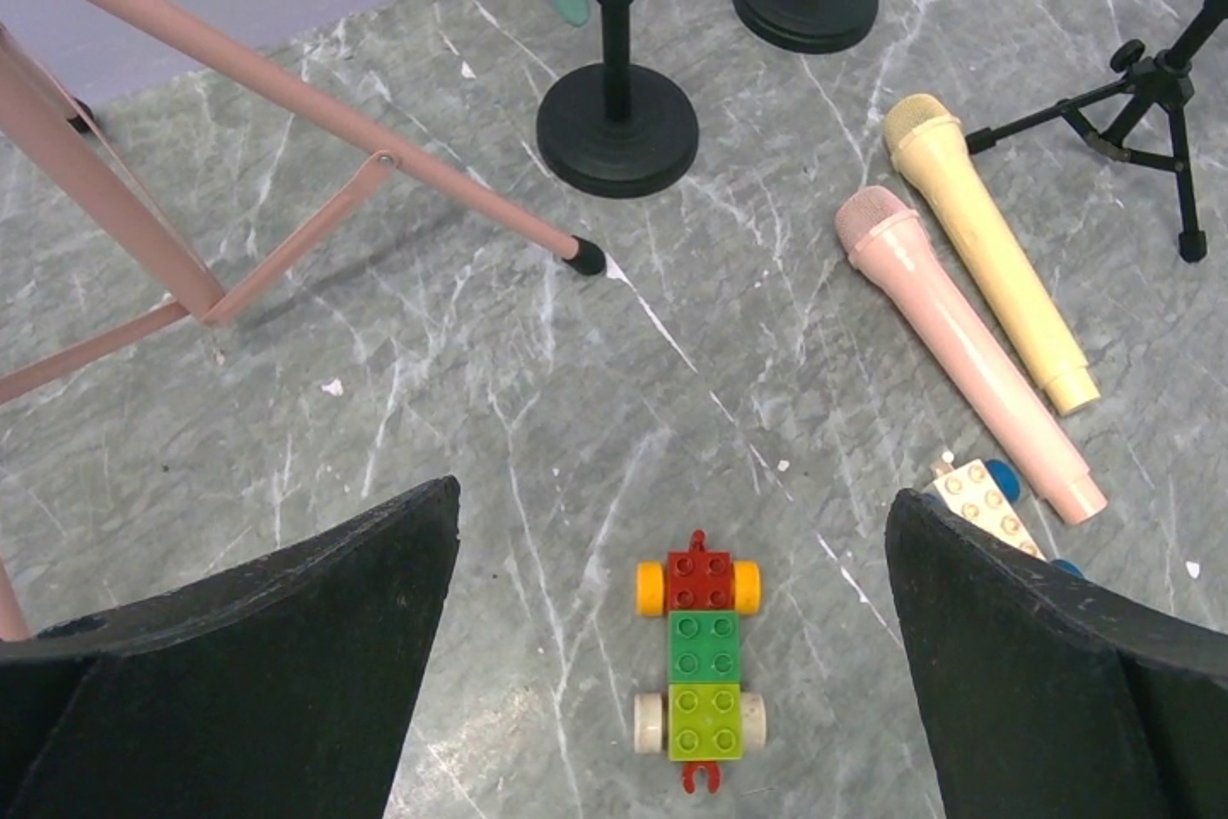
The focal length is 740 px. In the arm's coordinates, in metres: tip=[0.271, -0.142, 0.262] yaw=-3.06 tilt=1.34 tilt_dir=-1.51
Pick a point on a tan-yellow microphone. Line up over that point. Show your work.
Tan-yellow microphone: pixel (930, 161)
Where the gripper would land: (644, 664)
Error right in the image ≈ 0.171 m
Error up in the image ≈ 0.310 m
Image right, in the arm's axes = (cos(yaw), sin(yaw)) = (cos(-3.06), sin(-3.06)) = (-0.997, -0.082)
Image up, in the arm's axes = (-sin(yaw), cos(yaw)) = (0.082, -0.997)
Move = error right · image right + error up · image up = 0.171 · (-0.997, -0.082) + 0.310 · (0.082, -0.997) = (-0.145, -0.323) m
Goal = tip + move = (0.271, -0.142) + (-0.145, -0.323) = (0.126, -0.465) m
Distance to move = √((-0.145)² + (-0.323)²) = 0.354 m
Lined up already (within 0.02 m)? 0.354 ≥ 0.02, so no
